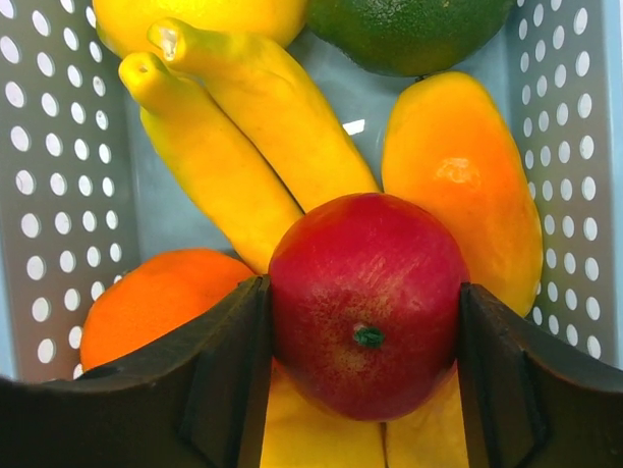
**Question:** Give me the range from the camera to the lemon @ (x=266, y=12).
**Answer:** 17.2 cm

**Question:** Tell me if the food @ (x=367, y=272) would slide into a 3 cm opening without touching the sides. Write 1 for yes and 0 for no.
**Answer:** 0

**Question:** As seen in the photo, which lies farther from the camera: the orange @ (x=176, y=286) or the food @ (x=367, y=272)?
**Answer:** The orange

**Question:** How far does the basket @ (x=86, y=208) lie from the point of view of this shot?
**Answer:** 18.0 cm

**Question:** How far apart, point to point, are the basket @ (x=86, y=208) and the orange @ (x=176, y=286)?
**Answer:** 6.1 cm

